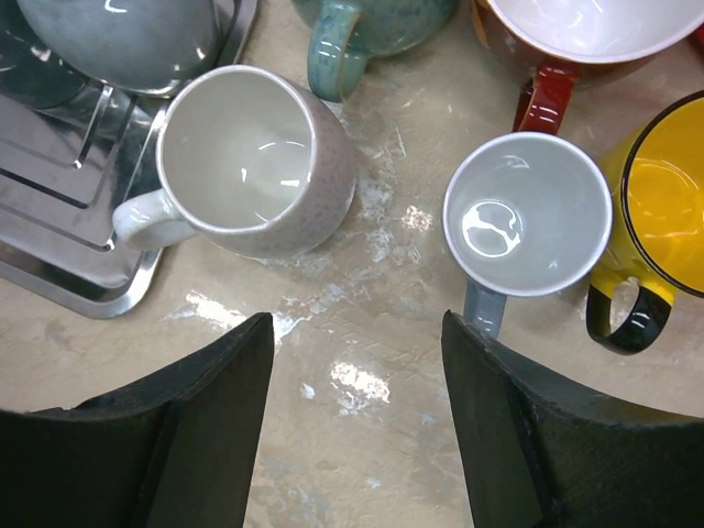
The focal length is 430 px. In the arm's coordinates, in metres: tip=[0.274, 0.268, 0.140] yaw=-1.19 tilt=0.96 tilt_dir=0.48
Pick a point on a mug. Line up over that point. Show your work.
Mug: at (257, 169)
Going straight down, the gripper lands at: (387, 314)
Offset right in the image ≈ -0.084 m
Offset up in the image ≈ 0.094 m
Image right, in the arm's axes = (cos(yaw), sin(yaw)) = (cos(-1.19), sin(-1.19)) = (0.372, -0.928)
Image up, in the arm's axes = (-sin(yaw), cos(yaw)) = (0.928, 0.372)
Move = offset right × image right + offset up × image up = -0.084 × (0.372, -0.928) + 0.094 × (0.928, 0.372) = (0.056, 0.113) m
New position = tip + move = (0.274, 0.268) + (0.056, 0.113) = (0.330, 0.381) m
Length of the move = √(0.056² + 0.113²) = 0.126 m
Lined up already (within 0.02 m)? 0.126 ≥ 0.02, so no
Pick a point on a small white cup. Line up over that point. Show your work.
Small white cup: at (526, 208)
Going straight down, the gripper lands at: (387, 314)
Offset right in the image ≈ 0.079 m
Offset up in the image ≈ 0.057 m
Image right, in the arm's axes = (cos(yaw), sin(yaw)) = (cos(-1.19), sin(-1.19)) = (0.372, -0.928)
Image up, in the arm's axes = (-sin(yaw), cos(yaw)) = (0.928, 0.372)
Move = offset right × image right + offset up × image up = 0.079 × (0.372, -0.928) + 0.057 × (0.928, 0.372) = (0.082, -0.052) m
New position = tip + move = (0.274, 0.268) + (0.082, -0.052) = (0.356, 0.216) m
Length of the move = √(0.082² + (-0.052)²) = 0.097 m
Lined up already (within 0.02 m)? 0.097 ≥ 0.02, so no
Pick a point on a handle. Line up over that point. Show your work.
Handle: at (147, 220)
Going straight down, the gripper lands at: (387, 314)
Offset right in the image ≈ -0.110 m
Offset up in the image ≈ 0.047 m
Image right, in the arm's axes = (cos(yaw), sin(yaw)) = (cos(-1.19), sin(-1.19)) = (0.372, -0.928)
Image up, in the arm's axes = (-sin(yaw), cos(yaw)) = (0.928, 0.372)
Move = offset right × image right + offset up × image up = -0.110 × (0.372, -0.928) + 0.047 × (0.928, 0.372) = (0.003, 0.120) m
New position = tip + move = (0.274, 0.268) + (0.003, 0.120) = (0.277, 0.388) m
Length of the move = √(0.003² + 0.120²) = 0.120 m
Lined up already (within 0.02 m)? 0.120 ≥ 0.02, so no
